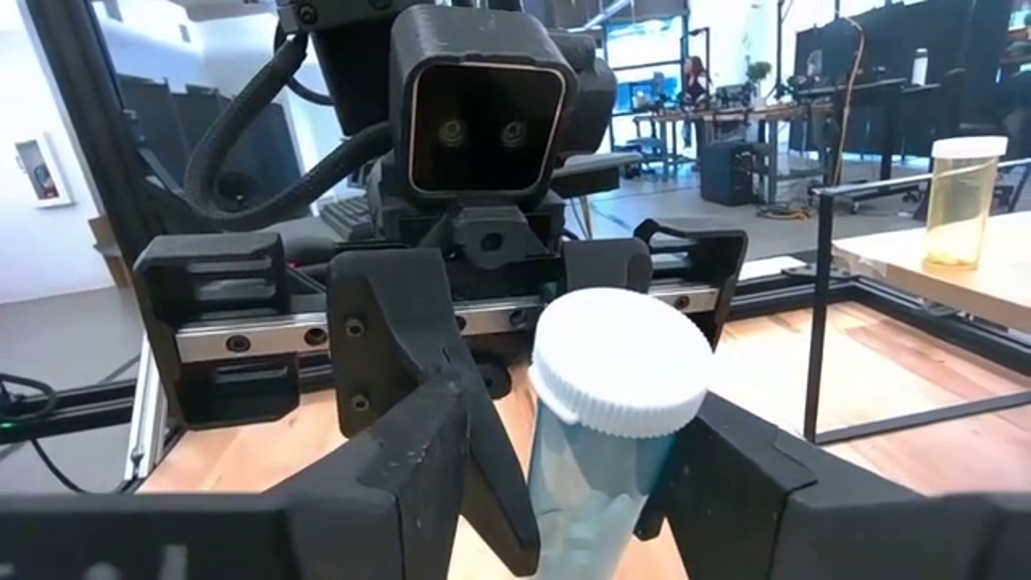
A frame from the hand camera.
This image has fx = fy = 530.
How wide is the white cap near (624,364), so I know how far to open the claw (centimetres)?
2.6 centimetres
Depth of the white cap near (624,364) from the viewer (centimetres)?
7.7 centimetres
